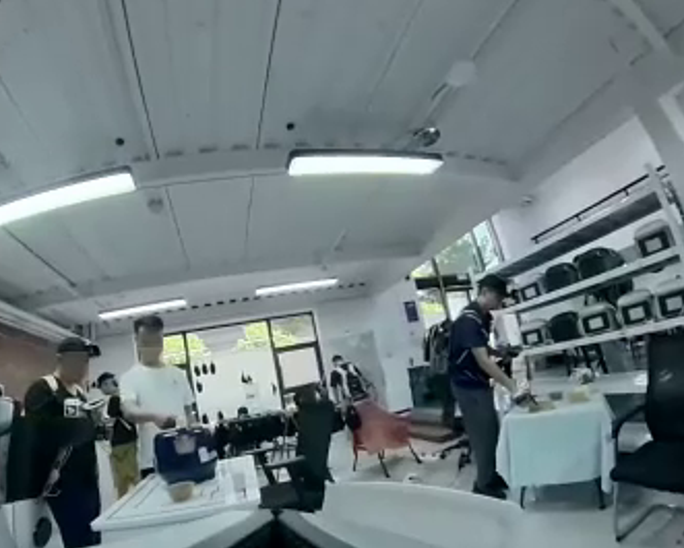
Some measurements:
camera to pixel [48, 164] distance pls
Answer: 5.3 feet
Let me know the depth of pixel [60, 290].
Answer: 10.0 feet
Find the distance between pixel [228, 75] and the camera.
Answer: 5.6 feet
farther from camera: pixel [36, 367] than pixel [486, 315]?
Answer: Yes
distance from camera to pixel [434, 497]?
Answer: 1.6 feet
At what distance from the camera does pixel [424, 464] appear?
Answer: 9.7 feet
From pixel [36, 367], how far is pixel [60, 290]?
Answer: 4.2 feet
